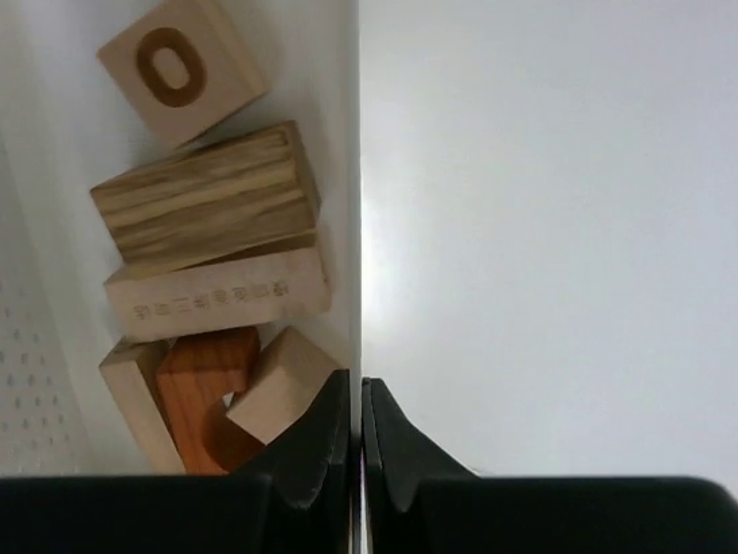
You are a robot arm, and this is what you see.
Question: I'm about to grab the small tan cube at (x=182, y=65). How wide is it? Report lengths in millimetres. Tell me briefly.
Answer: The small tan cube at (x=182, y=65): about 36 millimetres.

